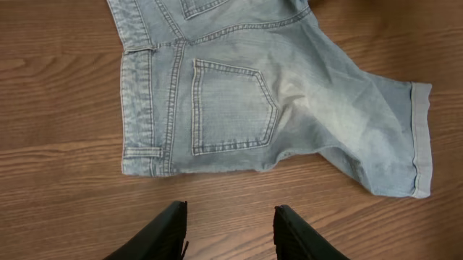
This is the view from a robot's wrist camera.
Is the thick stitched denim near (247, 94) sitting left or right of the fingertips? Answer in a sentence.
Relative to my fingers, the thick stitched denim near (247, 94) is on my right.

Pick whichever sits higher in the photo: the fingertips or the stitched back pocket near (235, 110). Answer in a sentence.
The stitched back pocket near (235, 110) is higher in the photo.

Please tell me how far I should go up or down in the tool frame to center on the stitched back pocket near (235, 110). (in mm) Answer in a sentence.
The gripper's vertical error to the stitched back pocket near (235, 110), expressed in its own frame, is 59 mm down.

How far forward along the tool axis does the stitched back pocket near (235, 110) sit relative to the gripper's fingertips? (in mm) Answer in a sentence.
For the fingertips to be even with the stitched back pocket near (235, 110), the arm must advance 266 mm.

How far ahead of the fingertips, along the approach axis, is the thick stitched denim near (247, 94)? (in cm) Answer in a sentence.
Only counting the approach direction, the thick stitched denim near (247, 94) is forward of the fingertip plane by 28.3 cm.

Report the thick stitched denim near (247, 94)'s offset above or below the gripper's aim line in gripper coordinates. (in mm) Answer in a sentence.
In the gripper's frame, the vertical correction needed to align with the thick stitched denim near (247, 94) is 38 mm down.

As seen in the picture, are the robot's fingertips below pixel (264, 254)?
No.

